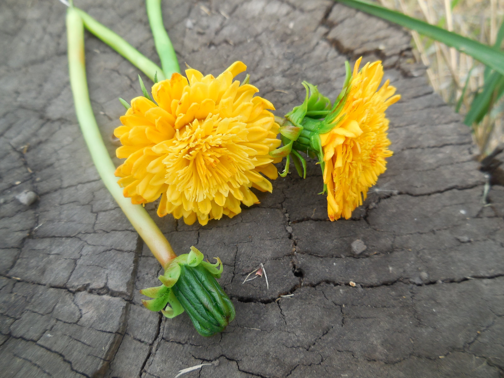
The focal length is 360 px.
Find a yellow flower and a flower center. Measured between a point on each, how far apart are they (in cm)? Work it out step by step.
Yellow flower: at (198, 146), depth ~ 9.1 cm
Flower center: at (208, 158), depth ~ 9.1 cm
Gap across the image ~ 0.4 cm
Depth gap = 9.1 - 9.1 = 0.0 cm
Total distance = sqrt(gap across the image**2 + depth gap**2) = sqrt(0.4**2 + 0.0**2) = 0.4 cm
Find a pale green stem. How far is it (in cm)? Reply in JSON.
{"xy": [99, 144], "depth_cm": 11.7}
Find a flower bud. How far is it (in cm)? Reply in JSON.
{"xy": [192, 293], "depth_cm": 8.6}
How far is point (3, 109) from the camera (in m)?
0.125
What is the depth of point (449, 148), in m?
0.118
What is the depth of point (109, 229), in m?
0.106
